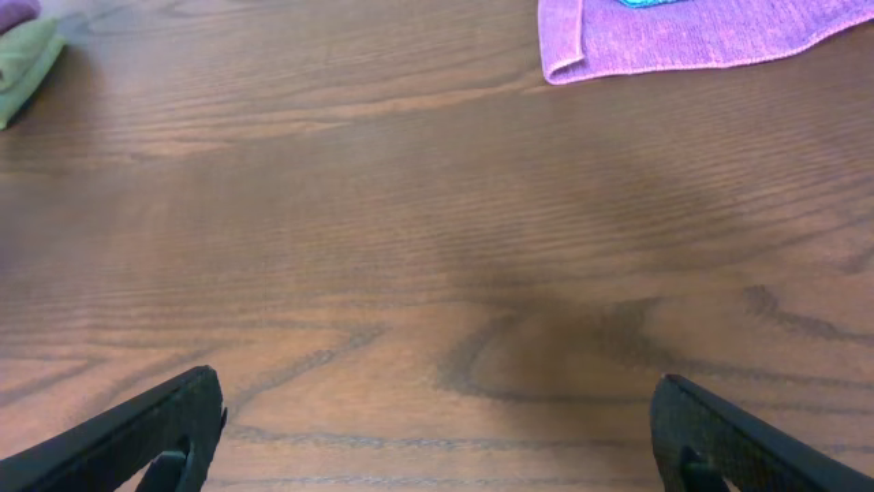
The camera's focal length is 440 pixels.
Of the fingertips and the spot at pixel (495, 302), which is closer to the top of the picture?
the spot at pixel (495, 302)

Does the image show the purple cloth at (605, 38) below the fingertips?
no

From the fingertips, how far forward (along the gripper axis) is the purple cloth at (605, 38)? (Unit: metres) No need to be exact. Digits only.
0.31

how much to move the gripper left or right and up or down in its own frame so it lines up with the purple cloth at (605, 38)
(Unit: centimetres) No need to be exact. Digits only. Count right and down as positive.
[13, -7]

